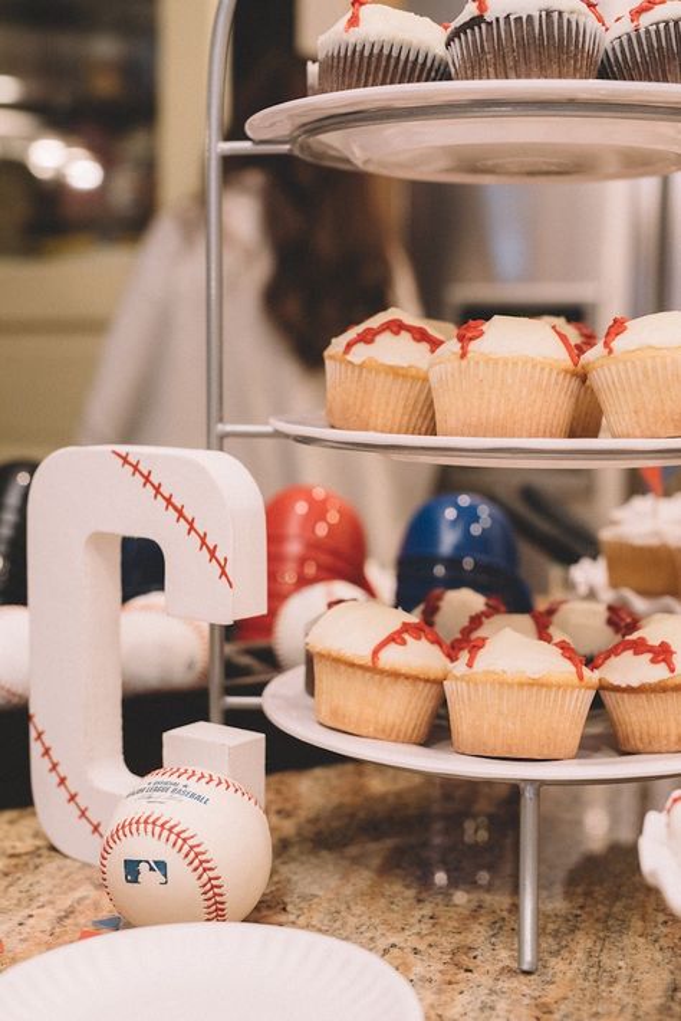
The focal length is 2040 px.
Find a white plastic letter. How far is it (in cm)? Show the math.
Position in the image: (89, 604)
Edge pixels: (43, 826), (175, 452)
Size in the image = √((175 - 43)² + (826 - 452)²) = 397 px
Real size ≈ 19.3 cm
Distance from the camera = focal length · real size / size in the image = 2040 · 19.3 / 397 = 99.2 cm
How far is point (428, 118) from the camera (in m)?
0.899
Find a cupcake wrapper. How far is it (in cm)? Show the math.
Position in the image: (527, 46)
Edge pixels: (448, 51), (604, 43)
Size in the image = √((604 - 448)² + (51 - 43)²) = 156 px
Real size ≈ 6.9 cm
Distance from the camera = focal length · real size / size in the image = 2040 · 6.9 / 156 = 90.2 cm
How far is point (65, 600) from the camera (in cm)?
100.2
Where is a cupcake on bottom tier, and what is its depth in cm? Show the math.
Position in the image: (517, 698)
Edge pixels: (446, 693), (591, 701)
Size in the image = √((591 - 446)² + (701 - 693)²) = 145 px
Real size ≈ 6.5 cm
Distance from the camera = focal length · real size / size in the image = 2040 · 6.5 / 145 = 91.4 cm
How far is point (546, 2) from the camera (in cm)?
90.2
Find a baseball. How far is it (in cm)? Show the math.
Position in the image: (186, 850)
Edge pixels: (101, 869), (269, 830)
Size in the image = √((269 - 101)² + (869 - 830)²) = 172 px
Real size ≈ 7.5 cm
Distance from the camera = focal length · real size / size in the image = 2040 · 7.5 / 172 = 89.0 cm
